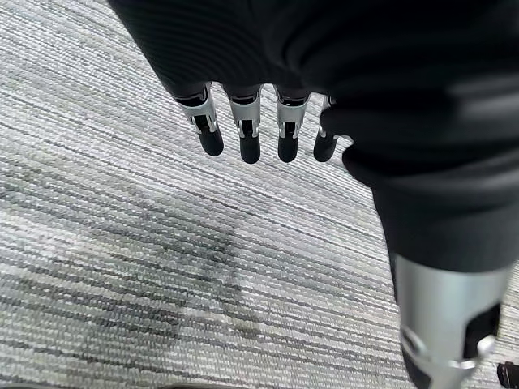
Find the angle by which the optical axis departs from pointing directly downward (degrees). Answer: approx. 35 deg
